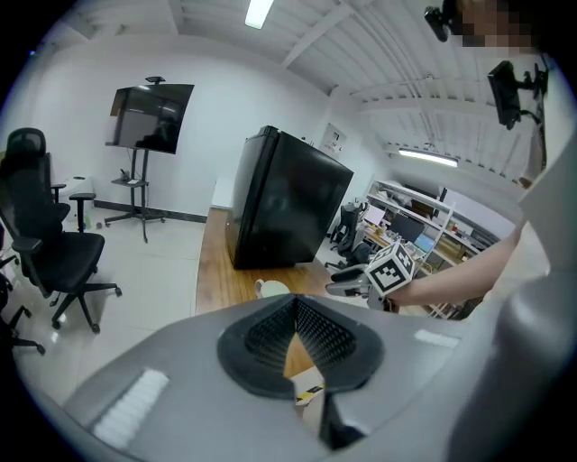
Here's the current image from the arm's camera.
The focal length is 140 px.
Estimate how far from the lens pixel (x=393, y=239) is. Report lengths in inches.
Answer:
around 86.0 in
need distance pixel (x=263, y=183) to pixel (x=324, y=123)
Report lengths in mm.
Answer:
around 2321 mm
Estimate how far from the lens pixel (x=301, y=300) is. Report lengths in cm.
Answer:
around 9.7 cm
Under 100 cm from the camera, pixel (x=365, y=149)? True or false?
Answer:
false
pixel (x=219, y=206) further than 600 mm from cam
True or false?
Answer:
true
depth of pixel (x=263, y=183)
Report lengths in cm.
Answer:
around 37.4 cm
